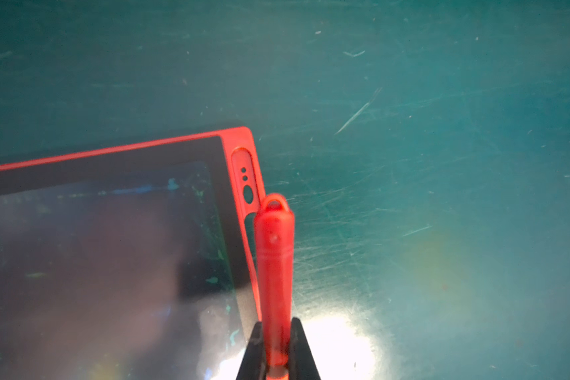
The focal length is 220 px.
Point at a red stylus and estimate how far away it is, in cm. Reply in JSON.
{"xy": [274, 222], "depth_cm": 6.6}
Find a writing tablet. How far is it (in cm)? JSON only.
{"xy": [110, 283], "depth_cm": 10.3}
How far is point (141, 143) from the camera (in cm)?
10.4
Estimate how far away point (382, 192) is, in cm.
13.0
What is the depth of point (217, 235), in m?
0.111
